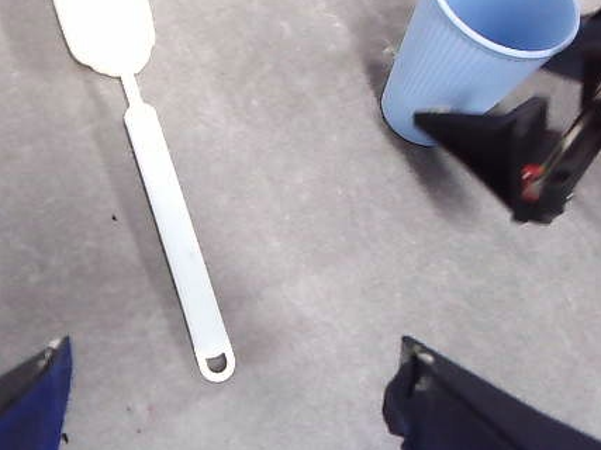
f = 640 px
### With x increasing rightward in the image, would sorting the list [the cup, the handle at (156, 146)] by ascending x leave it unchanged?
no

### Would sliding the handle leftward in the image start closing the horizontal gap to the cup?
no

